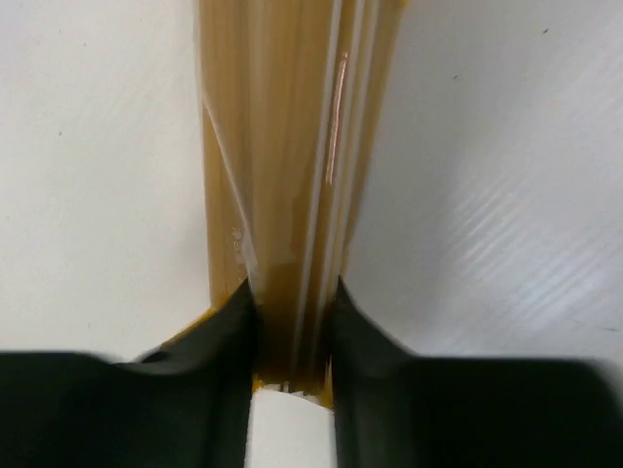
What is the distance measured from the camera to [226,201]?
0.454 feet

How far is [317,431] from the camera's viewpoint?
0.179 m

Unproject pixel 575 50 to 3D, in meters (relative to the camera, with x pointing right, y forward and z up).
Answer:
(0.082, 0.119, 0.057)

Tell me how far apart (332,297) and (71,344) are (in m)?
0.154

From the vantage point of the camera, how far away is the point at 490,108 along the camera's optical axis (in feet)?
0.421

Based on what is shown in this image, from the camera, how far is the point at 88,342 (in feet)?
0.639

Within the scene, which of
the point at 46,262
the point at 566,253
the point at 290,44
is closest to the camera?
the point at 290,44

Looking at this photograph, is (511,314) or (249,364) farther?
(511,314)

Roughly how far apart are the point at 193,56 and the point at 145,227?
0.242 ft

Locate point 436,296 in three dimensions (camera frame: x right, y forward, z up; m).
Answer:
(0.048, 0.149, -0.024)

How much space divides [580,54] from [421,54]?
48 millimetres

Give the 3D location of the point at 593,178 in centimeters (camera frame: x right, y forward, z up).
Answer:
(9.4, 12.7, 1.8)

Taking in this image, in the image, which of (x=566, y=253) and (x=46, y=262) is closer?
(x=566, y=253)

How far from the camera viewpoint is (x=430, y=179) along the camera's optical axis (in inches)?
5.45

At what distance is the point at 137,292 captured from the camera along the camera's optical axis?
17.9 cm

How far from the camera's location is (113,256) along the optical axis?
0.177 metres

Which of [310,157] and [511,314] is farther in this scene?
[511,314]

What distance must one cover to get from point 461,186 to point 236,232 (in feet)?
0.266

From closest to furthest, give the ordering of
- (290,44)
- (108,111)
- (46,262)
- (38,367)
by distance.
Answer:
(38,367) < (290,44) < (108,111) < (46,262)

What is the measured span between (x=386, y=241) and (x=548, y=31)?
0.085 metres

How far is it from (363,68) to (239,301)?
0.080 m

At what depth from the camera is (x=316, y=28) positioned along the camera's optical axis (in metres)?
0.112

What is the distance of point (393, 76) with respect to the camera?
13.2 cm
